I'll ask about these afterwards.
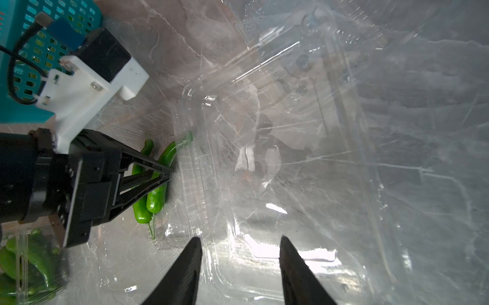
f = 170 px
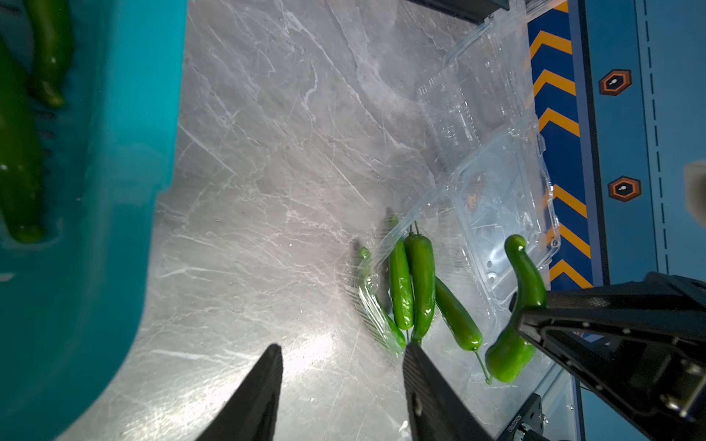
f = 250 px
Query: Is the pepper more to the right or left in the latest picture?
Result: right
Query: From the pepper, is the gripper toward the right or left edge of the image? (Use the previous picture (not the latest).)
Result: right
